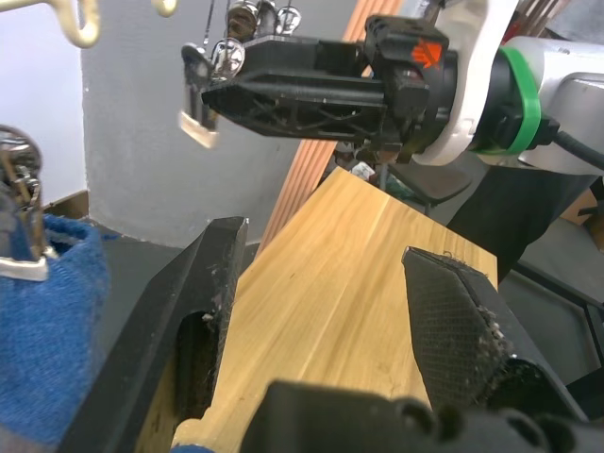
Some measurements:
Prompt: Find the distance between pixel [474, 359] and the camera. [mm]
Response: About 67 millimetres

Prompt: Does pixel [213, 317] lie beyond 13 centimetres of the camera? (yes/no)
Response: No

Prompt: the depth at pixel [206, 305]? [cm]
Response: About 6.2 centimetres

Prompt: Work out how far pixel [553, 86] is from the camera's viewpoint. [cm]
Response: About 16.5 centimetres

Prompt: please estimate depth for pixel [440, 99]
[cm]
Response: About 14.6 centimetres

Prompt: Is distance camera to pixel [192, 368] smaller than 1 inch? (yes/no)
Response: No

